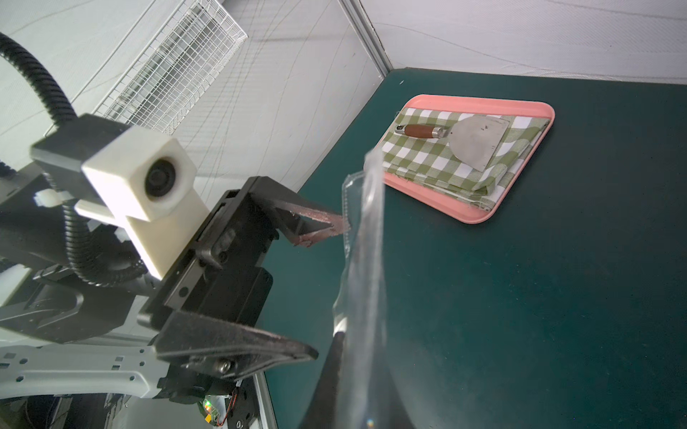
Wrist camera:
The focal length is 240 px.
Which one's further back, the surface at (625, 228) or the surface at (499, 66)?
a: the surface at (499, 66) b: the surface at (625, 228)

a

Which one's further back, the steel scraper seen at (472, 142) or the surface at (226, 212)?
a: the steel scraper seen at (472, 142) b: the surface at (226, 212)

a

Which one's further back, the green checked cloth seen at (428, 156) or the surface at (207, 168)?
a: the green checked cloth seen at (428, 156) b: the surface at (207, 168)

b

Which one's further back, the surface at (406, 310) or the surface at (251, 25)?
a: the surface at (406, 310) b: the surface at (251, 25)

b

